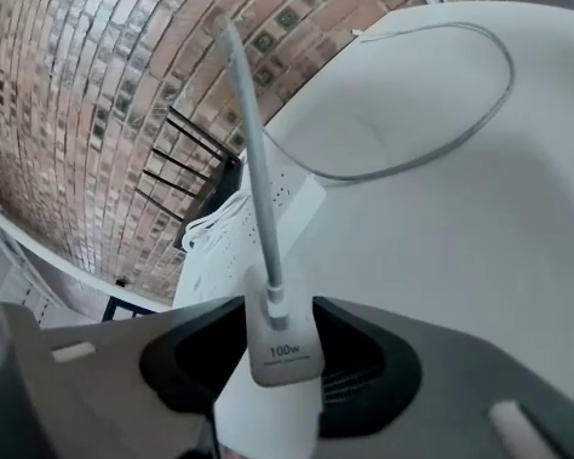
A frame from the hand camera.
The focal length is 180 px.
Q1. Let me know how far beyond pixel (x=425, y=63) pixel (x=118, y=222) sits along the viewing direction. A rough figure will do. Tell me briefly.
A1. By about 577 mm.

Q2. Depth comparison between pixel (x=131, y=93) and pixel (x=400, y=66): which is farther? Tell me briefly.
A2. Pixel (x=131, y=93).

Q3. Depth reading at pixel (x=373, y=110)? A rough figure will do. Answer in a sentence.
A3. Its depth is about 158 mm.

Q4. Tell me the distance between the camera and pixel (x=432, y=234). A rough figure will do. Tell me briefly.
A4. 85 mm or so.

Q5. Checking: how far is pixel (x=452, y=251) from my camera right now? A rough figure will do. Answer in a sentence.
A5. It's roughly 75 mm from the lens.

